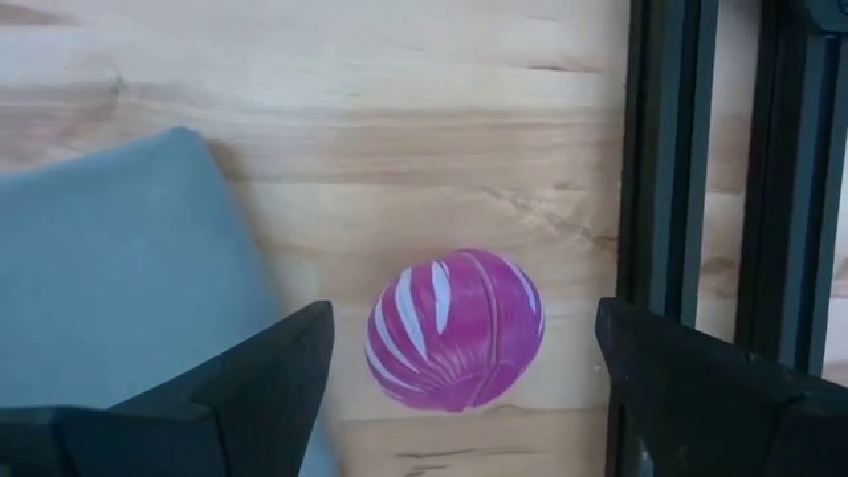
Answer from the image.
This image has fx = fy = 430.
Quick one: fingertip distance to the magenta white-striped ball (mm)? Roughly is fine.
approximately 7mm

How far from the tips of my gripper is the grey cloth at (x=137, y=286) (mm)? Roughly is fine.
approximately 95mm

